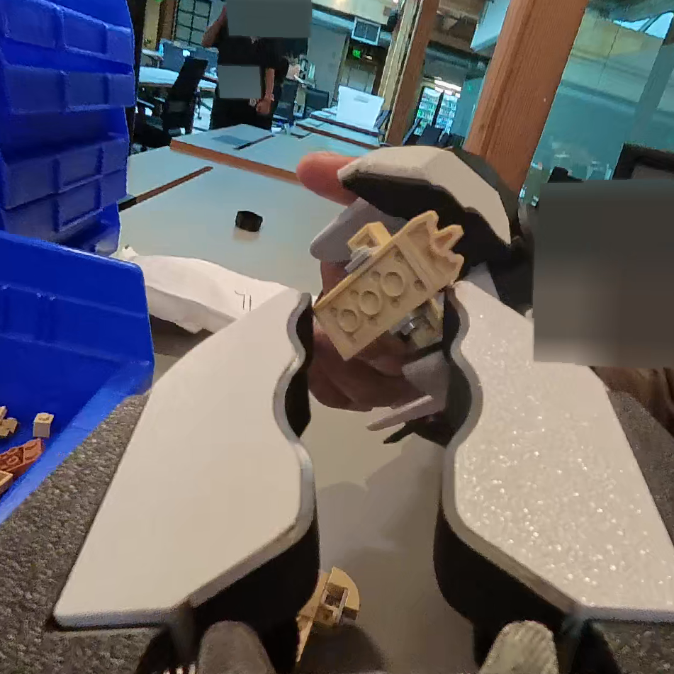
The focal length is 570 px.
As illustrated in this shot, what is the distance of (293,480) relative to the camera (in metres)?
0.08

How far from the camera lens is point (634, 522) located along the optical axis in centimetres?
6.9

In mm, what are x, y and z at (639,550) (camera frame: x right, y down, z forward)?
(37, 26, 66)

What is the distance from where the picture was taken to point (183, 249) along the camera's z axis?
0.89 metres

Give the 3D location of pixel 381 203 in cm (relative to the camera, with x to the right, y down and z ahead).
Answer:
(1.3, -3.7, 15.7)

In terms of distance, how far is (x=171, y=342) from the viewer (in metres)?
0.46

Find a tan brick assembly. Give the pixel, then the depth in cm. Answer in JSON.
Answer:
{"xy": [383, 295], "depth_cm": 13.4}

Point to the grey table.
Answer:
[203, 200]

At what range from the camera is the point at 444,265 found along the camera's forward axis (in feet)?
0.41

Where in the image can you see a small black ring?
[248,220]

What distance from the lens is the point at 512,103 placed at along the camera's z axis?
1.59 m

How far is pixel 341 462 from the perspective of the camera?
0.37 m

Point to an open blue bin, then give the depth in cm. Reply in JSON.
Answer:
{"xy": [114, 361], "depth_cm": 31.9}

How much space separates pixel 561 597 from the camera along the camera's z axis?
0.202 feet
